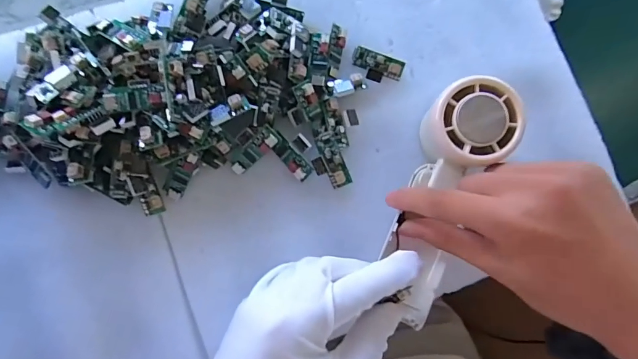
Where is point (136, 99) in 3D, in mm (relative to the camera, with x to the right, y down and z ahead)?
(-107, -47, 234)

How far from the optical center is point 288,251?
27.9 cm

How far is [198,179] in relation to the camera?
0.895 feet

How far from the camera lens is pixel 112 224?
0.266 meters

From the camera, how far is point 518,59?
1.028 feet

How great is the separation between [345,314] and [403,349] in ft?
0.987

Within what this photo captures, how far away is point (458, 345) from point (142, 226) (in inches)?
15.55

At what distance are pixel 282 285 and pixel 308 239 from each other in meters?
0.057

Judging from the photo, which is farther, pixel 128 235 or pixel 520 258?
pixel 128 235

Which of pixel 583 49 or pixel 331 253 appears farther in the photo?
pixel 583 49

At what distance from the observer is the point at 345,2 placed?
1.008 ft

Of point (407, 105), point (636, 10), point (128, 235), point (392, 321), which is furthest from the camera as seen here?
point (636, 10)

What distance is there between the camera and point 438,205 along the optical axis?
0.228 meters

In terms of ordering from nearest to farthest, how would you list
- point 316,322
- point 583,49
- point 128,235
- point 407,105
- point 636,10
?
point 316,322
point 128,235
point 407,105
point 636,10
point 583,49

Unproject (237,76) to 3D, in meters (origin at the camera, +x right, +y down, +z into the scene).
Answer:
(-0.052, -0.065, 0.254)

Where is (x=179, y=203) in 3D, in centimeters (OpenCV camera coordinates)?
(-9.4, 1.6, 27.0)

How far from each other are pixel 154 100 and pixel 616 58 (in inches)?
19.49

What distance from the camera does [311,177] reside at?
0.280 meters

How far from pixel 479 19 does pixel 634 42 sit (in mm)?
252

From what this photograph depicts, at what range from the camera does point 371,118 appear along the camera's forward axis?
11.60 inches

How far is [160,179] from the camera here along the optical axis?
269 mm

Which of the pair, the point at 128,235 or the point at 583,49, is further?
the point at 583,49

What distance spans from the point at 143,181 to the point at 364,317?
0.165 m
